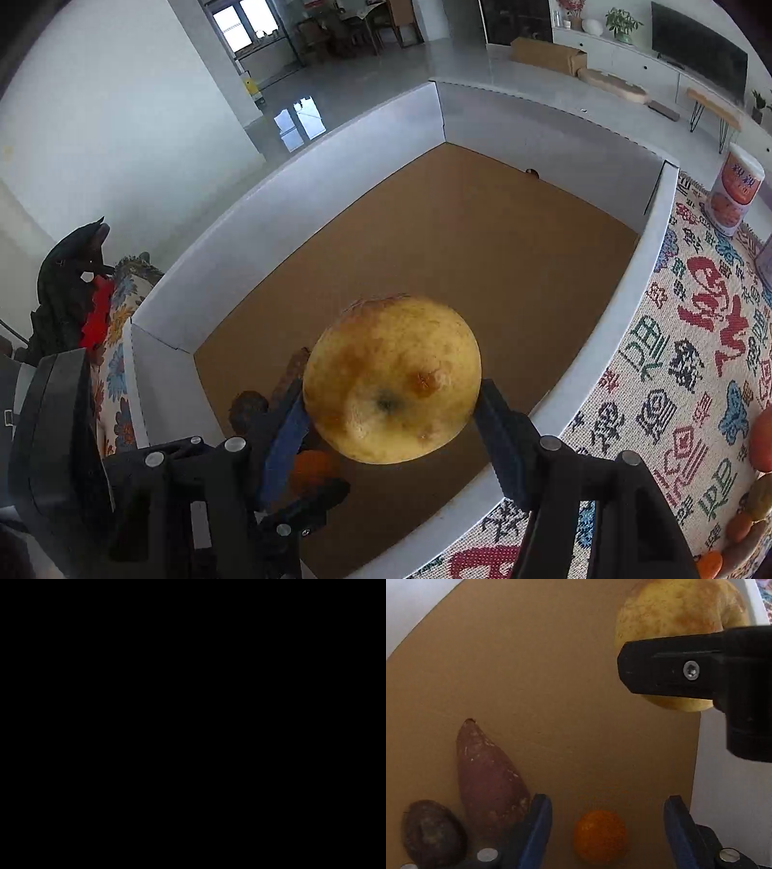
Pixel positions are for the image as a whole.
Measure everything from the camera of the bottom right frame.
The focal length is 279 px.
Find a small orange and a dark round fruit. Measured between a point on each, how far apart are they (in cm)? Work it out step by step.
Small orange: at (601, 836), depth ≈ 14.9 cm
Dark round fruit: at (432, 833), depth ≈ 12.4 cm
Difference across the image ≈ 9.3 cm
Depth difference = 14.9 - 12.4 = 2.5 cm
Straight-line distance = √(difference across the image² + depth difference²) = √(9.3² + 2.5²) = 9.6 cm
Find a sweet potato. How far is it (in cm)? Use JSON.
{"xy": [491, 775], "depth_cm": 14.0}
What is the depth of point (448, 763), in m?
0.168
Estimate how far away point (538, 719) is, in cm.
19.7
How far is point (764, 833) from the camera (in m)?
0.093
